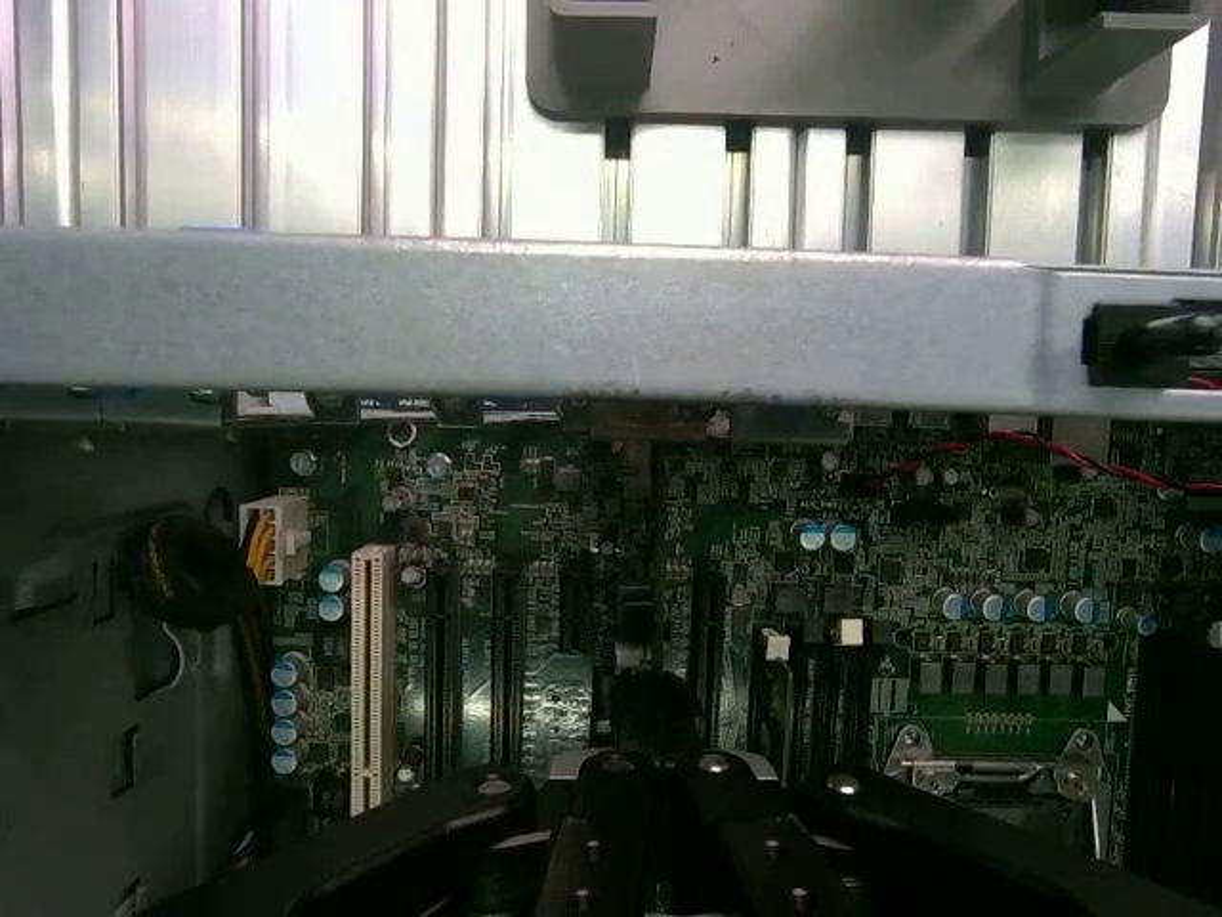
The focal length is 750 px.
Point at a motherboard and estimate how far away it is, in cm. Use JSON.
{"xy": [913, 597], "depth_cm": 23.5}
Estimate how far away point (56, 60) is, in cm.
24.0
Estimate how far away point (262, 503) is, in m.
0.212
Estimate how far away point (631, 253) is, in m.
0.080
